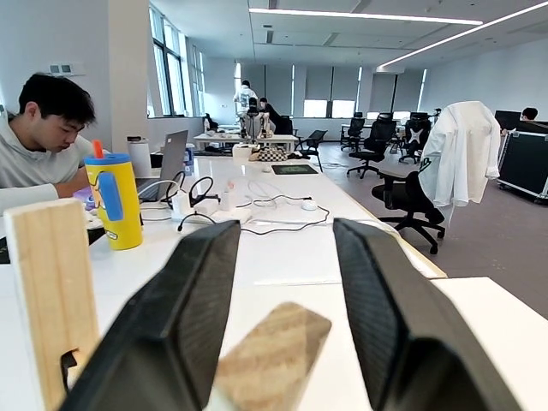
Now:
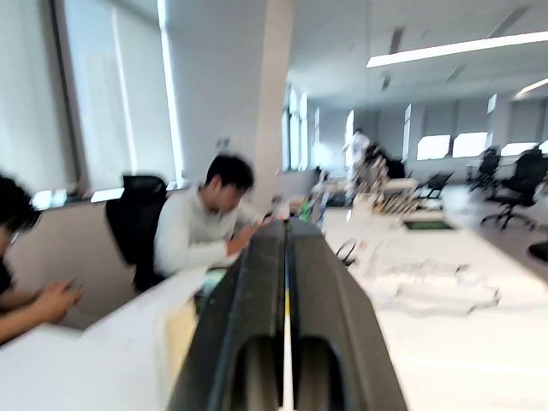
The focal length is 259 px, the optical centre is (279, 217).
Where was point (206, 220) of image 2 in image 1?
[28, 158]
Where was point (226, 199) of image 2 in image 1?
[51, 134]
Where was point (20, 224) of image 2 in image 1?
out of view
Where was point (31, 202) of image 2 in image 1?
out of view
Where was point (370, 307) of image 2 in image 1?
on the gripper
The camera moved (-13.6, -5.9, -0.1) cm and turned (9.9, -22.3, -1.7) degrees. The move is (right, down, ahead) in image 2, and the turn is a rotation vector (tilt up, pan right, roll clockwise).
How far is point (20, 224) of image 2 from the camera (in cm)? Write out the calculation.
Match in image 1: out of view, so can't triangulate
Estimated depth ≈ 80.0 cm
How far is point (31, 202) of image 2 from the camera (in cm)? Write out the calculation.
Match in image 1: out of view, so can't triangulate
Estimated depth ≈ 82.4 cm
